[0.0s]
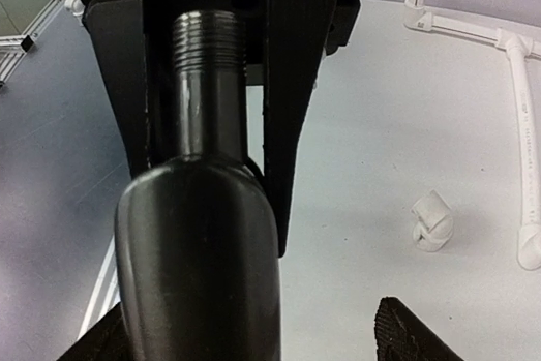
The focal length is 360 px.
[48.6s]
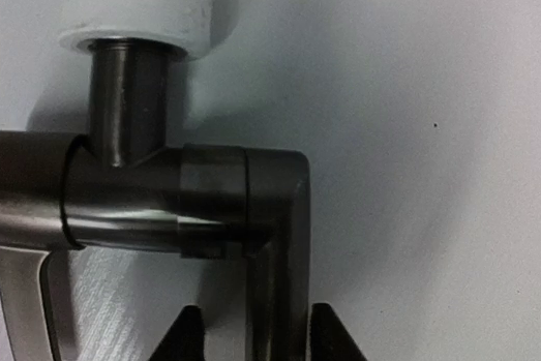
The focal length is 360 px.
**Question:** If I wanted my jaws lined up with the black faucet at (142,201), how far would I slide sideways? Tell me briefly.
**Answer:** Something like 25 mm to the left.

